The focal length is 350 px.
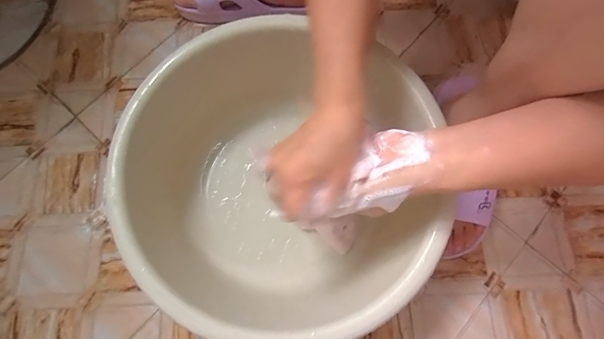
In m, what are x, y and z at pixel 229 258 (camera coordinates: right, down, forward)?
(-0.097, 0.117, 0.457)

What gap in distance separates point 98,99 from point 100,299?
0.292 metres

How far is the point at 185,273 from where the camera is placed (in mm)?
432

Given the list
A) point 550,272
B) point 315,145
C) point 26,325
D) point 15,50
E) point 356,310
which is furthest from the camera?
point 15,50

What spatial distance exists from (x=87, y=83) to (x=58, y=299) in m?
0.316

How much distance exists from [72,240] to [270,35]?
0.382 meters

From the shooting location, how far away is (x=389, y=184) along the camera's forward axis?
0.302 metres

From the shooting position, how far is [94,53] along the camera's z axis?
0.542 m

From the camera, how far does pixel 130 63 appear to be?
53.9 centimetres

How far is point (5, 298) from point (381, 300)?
1.550ft

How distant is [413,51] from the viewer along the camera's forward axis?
0.557 metres

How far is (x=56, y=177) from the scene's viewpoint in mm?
482

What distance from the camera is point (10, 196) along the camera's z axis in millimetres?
468

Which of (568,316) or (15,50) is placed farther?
(15,50)

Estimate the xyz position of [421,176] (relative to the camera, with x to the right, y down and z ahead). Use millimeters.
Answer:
(100, 5, 298)

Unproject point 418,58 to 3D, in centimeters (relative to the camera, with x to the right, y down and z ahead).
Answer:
(18.1, -17.5, 55.3)

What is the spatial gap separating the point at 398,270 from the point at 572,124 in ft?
0.623

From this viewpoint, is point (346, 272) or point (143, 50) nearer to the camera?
point (346, 272)

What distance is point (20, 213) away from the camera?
0.464 metres

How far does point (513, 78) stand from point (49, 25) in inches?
26.11

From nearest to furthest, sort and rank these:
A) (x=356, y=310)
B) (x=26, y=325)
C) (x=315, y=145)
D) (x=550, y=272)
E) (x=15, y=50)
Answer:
(x=315, y=145) → (x=356, y=310) → (x=26, y=325) → (x=550, y=272) → (x=15, y=50)

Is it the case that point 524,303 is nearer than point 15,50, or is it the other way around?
point 524,303

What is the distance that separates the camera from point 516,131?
11.16 inches
